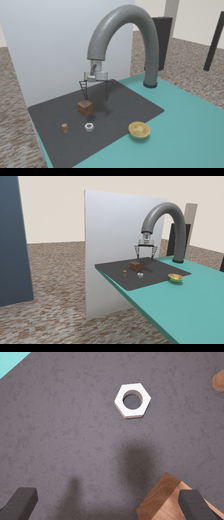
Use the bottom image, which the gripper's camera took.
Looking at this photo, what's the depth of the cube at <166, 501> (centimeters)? 15.5 centimeters
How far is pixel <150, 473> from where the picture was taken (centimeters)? 20.7 centimeters
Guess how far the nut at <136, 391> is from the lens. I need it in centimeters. 19.9 centimeters
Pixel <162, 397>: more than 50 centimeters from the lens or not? no
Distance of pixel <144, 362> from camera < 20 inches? yes
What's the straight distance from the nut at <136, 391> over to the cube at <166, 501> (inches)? 4.3 inches
